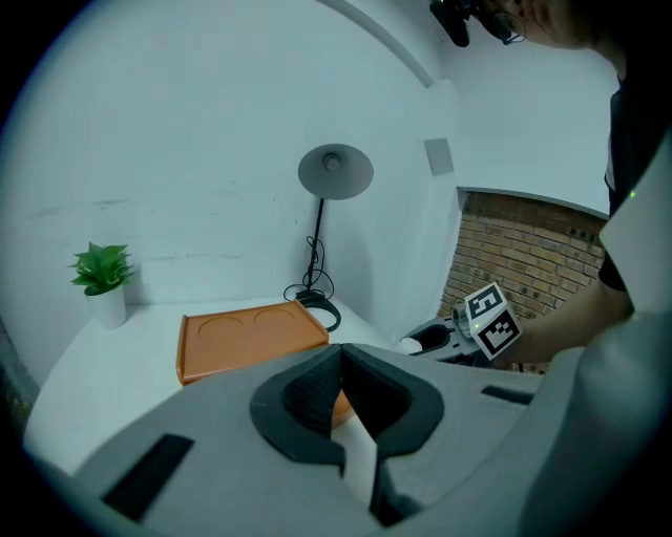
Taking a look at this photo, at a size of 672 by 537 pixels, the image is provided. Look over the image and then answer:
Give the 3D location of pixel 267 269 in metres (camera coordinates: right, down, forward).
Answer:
(-0.224, 0.007, 0.491)

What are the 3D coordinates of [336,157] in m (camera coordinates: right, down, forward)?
(0.000, -0.204, 0.262)

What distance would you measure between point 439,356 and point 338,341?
237mm

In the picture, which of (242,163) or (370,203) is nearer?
(242,163)

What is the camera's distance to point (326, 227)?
1.860ft

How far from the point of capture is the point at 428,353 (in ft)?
0.697

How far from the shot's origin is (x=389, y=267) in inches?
33.61

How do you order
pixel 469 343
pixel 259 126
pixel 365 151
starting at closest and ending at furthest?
pixel 469 343, pixel 259 126, pixel 365 151

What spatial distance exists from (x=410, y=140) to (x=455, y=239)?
697 mm

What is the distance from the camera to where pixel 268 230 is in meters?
0.459

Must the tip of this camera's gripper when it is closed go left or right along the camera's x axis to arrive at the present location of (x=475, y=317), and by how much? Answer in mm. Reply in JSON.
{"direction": "right", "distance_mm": 194}

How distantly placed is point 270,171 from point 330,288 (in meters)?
0.479

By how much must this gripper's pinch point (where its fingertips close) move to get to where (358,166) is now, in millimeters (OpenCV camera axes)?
(32, -236, 148)

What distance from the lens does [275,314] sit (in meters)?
0.320

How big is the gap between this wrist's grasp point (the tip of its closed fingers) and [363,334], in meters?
0.339

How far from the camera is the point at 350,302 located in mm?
756

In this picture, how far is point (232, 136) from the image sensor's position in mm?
315

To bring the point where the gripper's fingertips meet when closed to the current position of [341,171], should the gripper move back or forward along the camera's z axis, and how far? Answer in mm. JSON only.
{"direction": "forward", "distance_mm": 172}

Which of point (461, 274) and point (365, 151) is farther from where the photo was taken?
point (461, 274)

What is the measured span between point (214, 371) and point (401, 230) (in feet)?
2.999

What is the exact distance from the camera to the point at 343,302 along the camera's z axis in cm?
73.2

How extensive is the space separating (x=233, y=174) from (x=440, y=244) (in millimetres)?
1054

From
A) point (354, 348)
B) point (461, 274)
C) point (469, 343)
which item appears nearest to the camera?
point (354, 348)

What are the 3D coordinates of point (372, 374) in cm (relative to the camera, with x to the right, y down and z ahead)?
(1.8, 5.4, 6.9)

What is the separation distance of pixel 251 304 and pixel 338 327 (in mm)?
277

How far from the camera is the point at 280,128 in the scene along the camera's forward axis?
0.375 m
